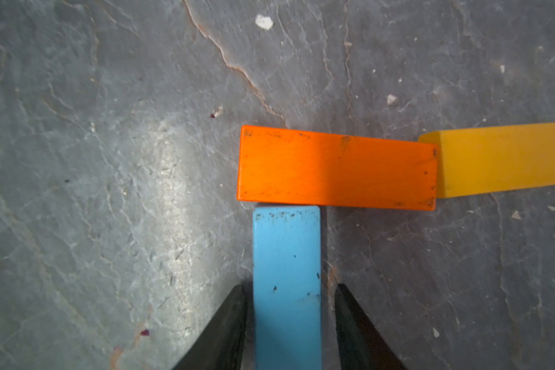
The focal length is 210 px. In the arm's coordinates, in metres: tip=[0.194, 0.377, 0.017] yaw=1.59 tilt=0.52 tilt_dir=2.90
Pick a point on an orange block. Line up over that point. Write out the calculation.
Orange block: pixel (337, 168)
Going straight down, the gripper lands at: (292, 302)
Gap right in the image: about 0.018 m
Gap up in the image: about 0.057 m
Image right, in the arm's axes = (cos(yaw), sin(yaw)) = (cos(1.59), sin(1.59)) = (-0.019, 1.000)
Image up, in the arm's axes = (-sin(yaw), cos(yaw)) = (-1.000, -0.019)
Move = gap right * image right + gap up * image up = 0.018 * (-0.019, 1.000) + 0.057 * (-1.000, -0.019) = (-0.057, 0.017) m
New position = tip + move = (0.194, 0.377) + (-0.057, 0.017) = (0.137, 0.394) m
Distance to move = sqrt((-0.057)^2 + 0.017^2) = 0.059 m
Already lined up (within 0.02 m)? 0.059 >= 0.02, so no
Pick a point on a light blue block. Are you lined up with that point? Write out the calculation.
Light blue block: pixel (287, 247)
Going straight down, the gripper lands at: (292, 302)
Gap right in the image: about -0.004 m
Gap up in the image: about 0.025 m
Image right, in the arm's axes = (cos(yaw), sin(yaw)) = (cos(1.59), sin(1.59)) = (-0.019, 1.000)
Image up, in the arm's axes = (-sin(yaw), cos(yaw)) = (-1.000, -0.019)
Move = gap right * image right + gap up * image up = -0.004 * (-0.019, 1.000) + 0.025 * (-1.000, -0.019) = (-0.025, -0.004) m
New position = tip + move = (0.194, 0.377) + (-0.025, -0.004) = (0.169, 0.373) m
Distance to move = sqrt((-0.025)^2 + (-0.004)^2) = 0.025 m
Lined up (within 0.02 m)? 0.025 >= 0.02, so no
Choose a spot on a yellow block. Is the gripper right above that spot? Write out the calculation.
Yellow block: pixel (516, 160)
Going straight down, the gripper lands at: (292, 302)
Gap right in the image: about 0.109 m
Gap up in the image: about 0.062 m
Image right, in the arm's axes = (cos(yaw), sin(yaw)) = (cos(1.59), sin(1.59)) = (-0.019, 1.000)
Image up, in the arm's axes = (-sin(yaw), cos(yaw)) = (-1.000, -0.019)
Move = gap right * image right + gap up * image up = 0.109 * (-0.019, 1.000) + 0.062 * (-1.000, -0.019) = (-0.064, 0.108) m
New position = tip + move = (0.194, 0.377) + (-0.064, 0.108) = (0.130, 0.485) m
Distance to move = sqrt((-0.064)^2 + 0.108^2) = 0.126 m
Lined up (within 0.02 m)? 0.126 >= 0.02, so no
